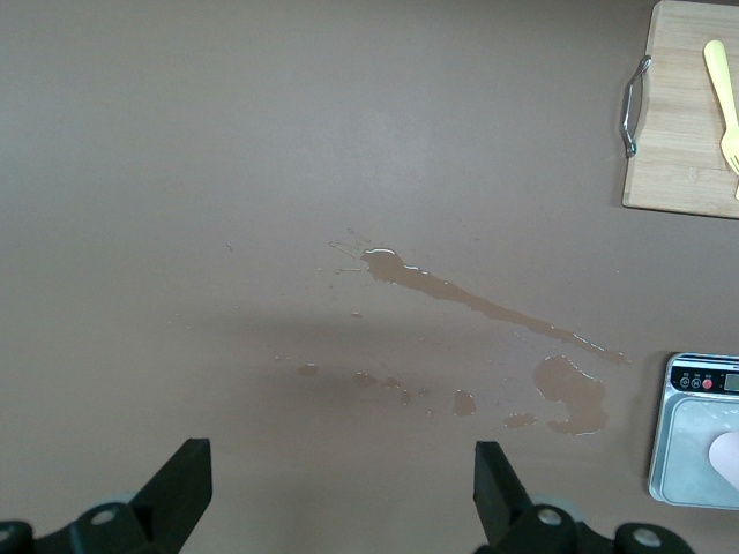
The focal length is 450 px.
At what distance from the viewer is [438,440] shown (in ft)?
1.95

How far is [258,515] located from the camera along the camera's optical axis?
1.993ft

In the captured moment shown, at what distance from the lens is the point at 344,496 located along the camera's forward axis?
605mm

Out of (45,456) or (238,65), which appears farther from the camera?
(45,456)

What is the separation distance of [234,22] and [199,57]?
0.06 m

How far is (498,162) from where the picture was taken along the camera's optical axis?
21.64 inches

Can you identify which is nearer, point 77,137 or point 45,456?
point 77,137

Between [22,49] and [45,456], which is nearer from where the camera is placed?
[22,49]

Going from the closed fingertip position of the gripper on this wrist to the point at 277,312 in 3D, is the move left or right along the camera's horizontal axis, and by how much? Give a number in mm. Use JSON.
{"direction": "left", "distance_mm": 111}

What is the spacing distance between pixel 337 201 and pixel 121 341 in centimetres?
33.3

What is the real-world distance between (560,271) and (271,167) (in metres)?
0.39

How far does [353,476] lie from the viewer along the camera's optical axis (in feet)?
1.97

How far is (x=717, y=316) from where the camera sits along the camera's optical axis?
57.6cm

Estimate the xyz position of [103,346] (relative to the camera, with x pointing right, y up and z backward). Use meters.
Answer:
(-0.350, -0.084, -0.576)

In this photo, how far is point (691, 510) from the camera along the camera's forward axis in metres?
0.61

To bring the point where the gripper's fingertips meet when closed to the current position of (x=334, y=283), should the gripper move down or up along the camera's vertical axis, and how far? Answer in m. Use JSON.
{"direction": "up", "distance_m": 0.061}

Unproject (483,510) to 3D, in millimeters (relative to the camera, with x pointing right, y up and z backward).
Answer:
(34, -70, -136)

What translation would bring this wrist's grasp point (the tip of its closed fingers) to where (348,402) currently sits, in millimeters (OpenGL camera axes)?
(-22, -96, -424)

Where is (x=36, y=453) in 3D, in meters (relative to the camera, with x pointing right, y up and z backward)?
(-0.450, -0.229, -0.593)

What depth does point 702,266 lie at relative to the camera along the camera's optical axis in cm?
56.8

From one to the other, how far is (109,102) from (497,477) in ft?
2.00

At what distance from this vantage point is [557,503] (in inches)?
23.89

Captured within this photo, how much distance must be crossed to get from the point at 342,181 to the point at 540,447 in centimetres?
43.7

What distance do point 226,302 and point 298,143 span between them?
0.22 metres

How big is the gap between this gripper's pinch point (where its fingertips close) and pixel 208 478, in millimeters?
48
